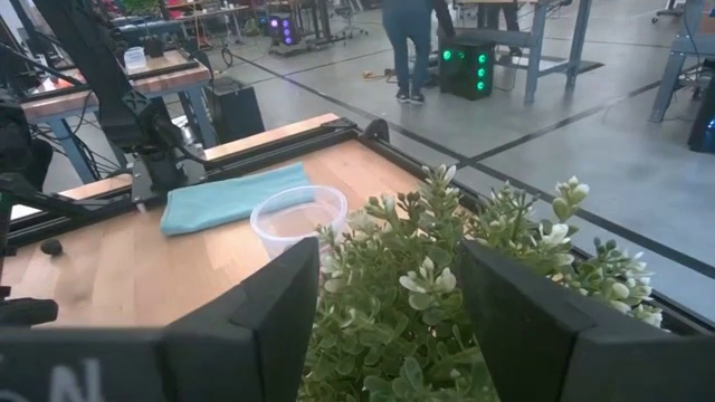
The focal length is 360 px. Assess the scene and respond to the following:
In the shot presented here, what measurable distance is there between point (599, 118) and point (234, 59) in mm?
4363

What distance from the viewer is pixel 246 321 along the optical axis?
0.198 ft

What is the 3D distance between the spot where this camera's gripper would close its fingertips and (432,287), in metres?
0.022

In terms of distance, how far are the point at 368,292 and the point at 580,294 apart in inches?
2.97

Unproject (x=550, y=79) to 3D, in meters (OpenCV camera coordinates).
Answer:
(1.864, -1.160, 3.468)

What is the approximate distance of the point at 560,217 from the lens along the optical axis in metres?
0.149

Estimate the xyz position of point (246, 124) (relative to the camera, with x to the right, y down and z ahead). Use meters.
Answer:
(-0.708, -0.479, 2.297)

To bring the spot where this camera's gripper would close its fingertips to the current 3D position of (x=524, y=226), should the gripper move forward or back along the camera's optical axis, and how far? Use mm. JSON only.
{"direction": "forward", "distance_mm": 34}

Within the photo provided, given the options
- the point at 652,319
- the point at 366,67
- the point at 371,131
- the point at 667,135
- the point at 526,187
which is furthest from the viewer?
the point at 366,67

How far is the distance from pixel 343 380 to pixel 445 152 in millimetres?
2436

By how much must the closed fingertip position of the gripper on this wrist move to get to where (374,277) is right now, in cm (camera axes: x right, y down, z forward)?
(-0.4, 1.0, 2.5)

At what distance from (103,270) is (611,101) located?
3521 millimetres

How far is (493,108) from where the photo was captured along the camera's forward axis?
9.921 ft

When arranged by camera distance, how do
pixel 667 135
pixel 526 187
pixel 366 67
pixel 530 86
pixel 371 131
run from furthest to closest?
pixel 366 67
pixel 530 86
pixel 667 135
pixel 526 187
pixel 371 131

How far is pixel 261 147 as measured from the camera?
2.354 ft

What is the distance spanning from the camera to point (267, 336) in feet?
0.207

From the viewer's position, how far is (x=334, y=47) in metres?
5.009

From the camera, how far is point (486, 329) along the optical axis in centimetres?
8.7

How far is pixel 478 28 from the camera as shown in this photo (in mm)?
3291

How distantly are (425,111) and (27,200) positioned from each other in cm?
298.9

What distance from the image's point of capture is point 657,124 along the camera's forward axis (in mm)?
2477

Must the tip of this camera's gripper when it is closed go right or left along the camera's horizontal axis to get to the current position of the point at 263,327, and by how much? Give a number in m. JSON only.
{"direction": "left", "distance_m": 0.027}

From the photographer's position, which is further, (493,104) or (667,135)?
(493,104)

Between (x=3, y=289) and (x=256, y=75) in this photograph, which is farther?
(x=256, y=75)

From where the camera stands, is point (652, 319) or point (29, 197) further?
point (29, 197)

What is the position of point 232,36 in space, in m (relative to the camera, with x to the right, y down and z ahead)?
(-1.767, -2.317, 5.088)

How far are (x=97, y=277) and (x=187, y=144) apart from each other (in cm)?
27.4
